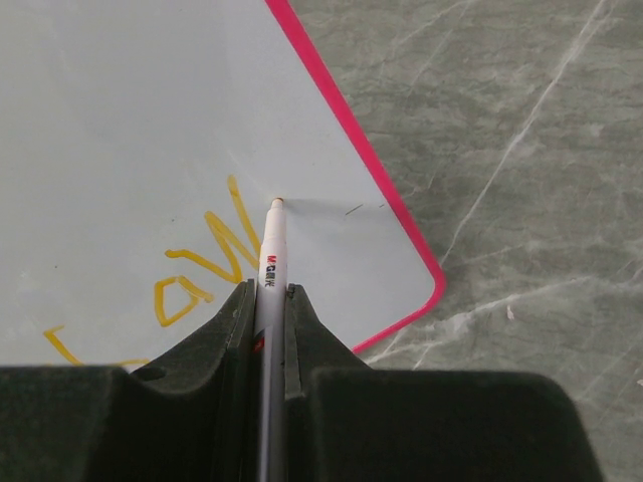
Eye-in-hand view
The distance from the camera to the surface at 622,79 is 0.277 m.
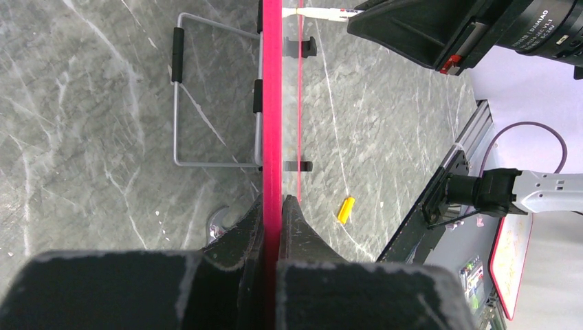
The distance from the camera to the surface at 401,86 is 0.533 m.
